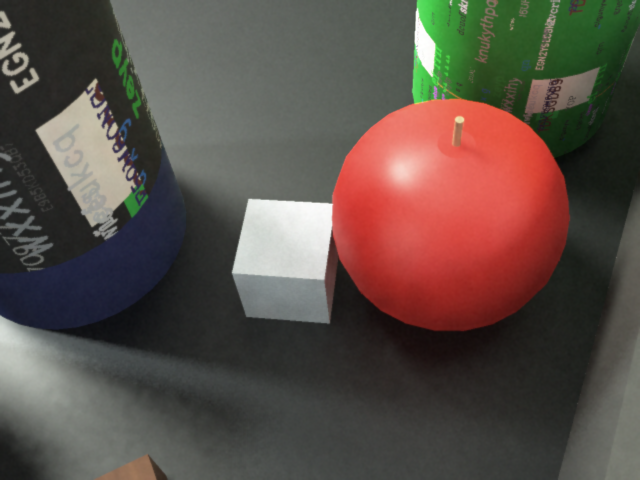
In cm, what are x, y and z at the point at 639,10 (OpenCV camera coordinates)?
(10.8, -7.7, 24.2)

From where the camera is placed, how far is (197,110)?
0.324 m

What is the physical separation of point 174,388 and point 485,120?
138mm

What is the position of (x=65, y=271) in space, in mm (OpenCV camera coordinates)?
(-84, 10, 237)

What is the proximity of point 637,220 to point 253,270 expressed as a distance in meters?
0.130

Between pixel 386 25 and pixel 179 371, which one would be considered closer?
pixel 179 371

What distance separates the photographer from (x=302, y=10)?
1.175ft

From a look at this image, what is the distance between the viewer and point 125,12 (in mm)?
367

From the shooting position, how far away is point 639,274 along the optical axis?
0.196 m

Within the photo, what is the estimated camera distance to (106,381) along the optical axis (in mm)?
252

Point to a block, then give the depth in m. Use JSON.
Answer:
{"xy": [286, 261], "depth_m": 0.239}

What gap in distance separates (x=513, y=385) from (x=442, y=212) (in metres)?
0.075

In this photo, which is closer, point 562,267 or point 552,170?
point 552,170

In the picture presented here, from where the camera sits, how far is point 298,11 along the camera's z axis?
0.358 meters

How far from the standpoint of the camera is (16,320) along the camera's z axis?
265 mm

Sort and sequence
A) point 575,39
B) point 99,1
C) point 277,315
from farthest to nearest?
1. point 277,315
2. point 575,39
3. point 99,1

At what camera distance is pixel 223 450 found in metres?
0.236

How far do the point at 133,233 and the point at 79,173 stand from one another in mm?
40
